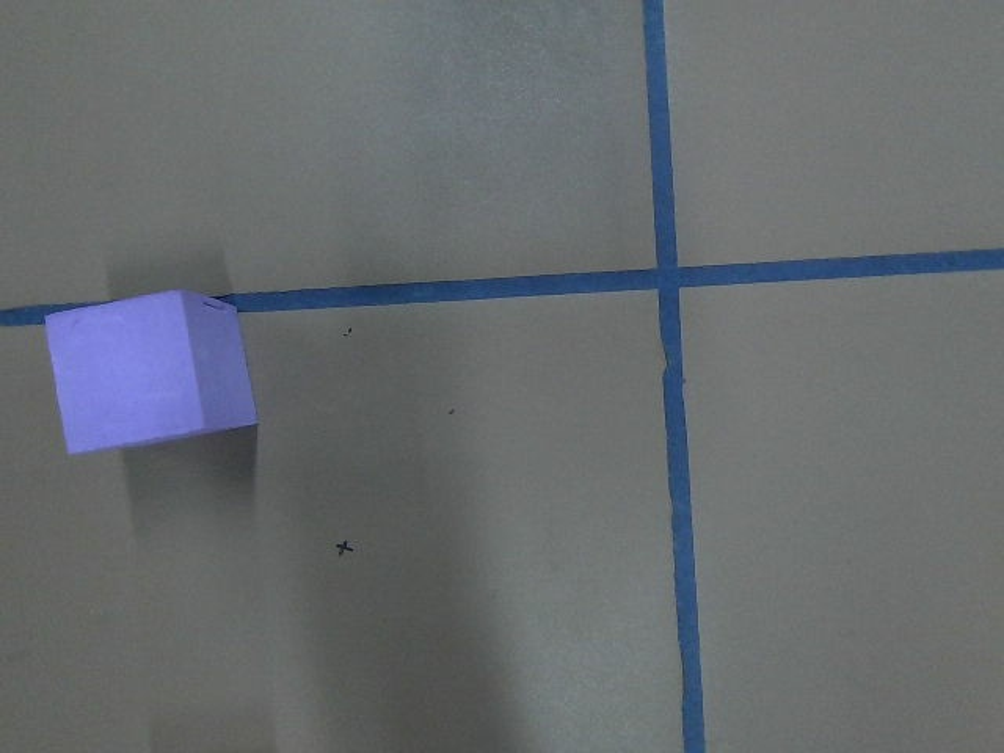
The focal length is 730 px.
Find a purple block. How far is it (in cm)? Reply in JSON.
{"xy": [148, 367], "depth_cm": 30.0}
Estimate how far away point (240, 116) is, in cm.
36.1
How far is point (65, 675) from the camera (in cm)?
35.7
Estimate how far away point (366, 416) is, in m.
0.36
